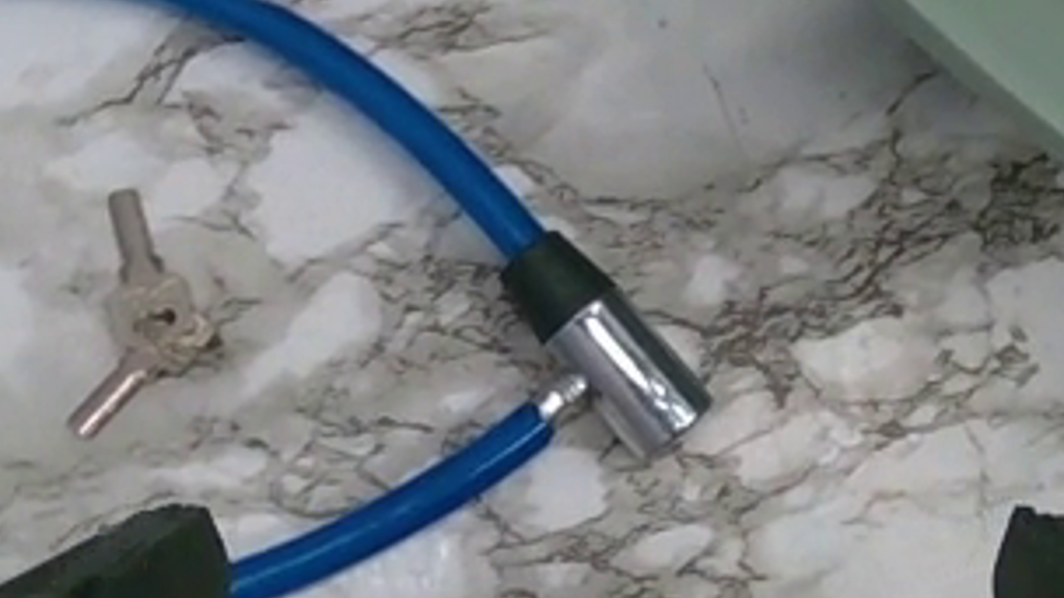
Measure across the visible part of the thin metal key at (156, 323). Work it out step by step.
Real size ≈ 2.5 cm
Endpoints: (110, 315), (214, 333)
Apparent size = √((214 - 110)² + (333 - 315)²) = 106 px
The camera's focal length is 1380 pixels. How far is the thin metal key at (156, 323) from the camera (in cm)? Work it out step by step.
Distance from the camera = focal length × real size / apparent size = 1380 × 2.5 / 106 = 32.5 cm
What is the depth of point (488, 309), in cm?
35.7
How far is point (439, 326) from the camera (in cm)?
35.4
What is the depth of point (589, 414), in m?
0.357
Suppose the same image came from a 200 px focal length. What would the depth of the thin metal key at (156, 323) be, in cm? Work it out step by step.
Distance from the camera = focal length × real size / apparent size = 200 × 2.5 / 106 = 4.7 cm
